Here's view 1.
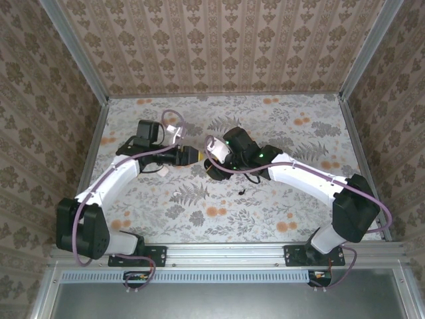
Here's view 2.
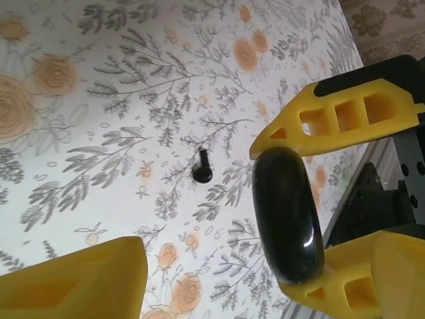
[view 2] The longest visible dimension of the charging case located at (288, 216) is 4.6 centimeters.
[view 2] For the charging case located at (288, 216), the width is 2.0 centimeters.
